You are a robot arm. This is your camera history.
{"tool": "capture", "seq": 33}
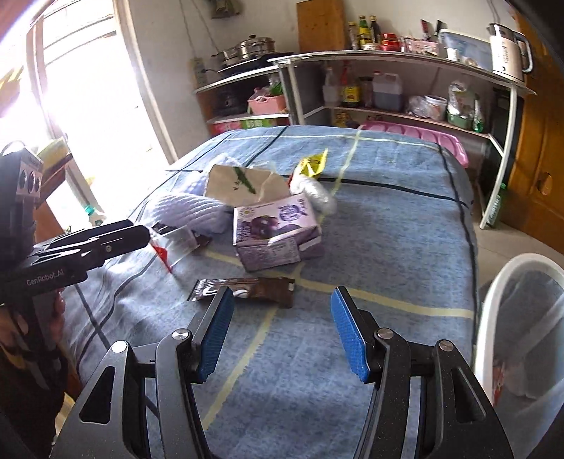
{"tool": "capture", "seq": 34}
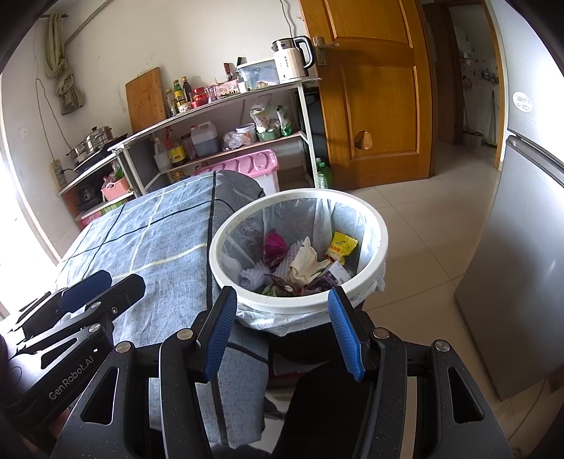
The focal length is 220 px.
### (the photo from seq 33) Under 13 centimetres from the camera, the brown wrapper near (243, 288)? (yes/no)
No

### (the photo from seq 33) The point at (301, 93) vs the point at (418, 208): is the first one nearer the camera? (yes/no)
No

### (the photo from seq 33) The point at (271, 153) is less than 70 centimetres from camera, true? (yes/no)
Yes

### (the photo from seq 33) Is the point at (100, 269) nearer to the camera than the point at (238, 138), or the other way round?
point at (100, 269)

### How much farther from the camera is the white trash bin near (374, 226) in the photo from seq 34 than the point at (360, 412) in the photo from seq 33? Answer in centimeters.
19.1

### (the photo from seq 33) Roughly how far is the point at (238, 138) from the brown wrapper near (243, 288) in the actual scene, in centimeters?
43.2

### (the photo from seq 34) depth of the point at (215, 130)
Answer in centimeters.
124.7

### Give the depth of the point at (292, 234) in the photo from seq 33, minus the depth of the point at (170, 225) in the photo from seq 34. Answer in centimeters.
-21.5

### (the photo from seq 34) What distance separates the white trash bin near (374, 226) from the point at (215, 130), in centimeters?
127.9

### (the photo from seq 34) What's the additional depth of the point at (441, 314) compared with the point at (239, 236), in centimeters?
22.9

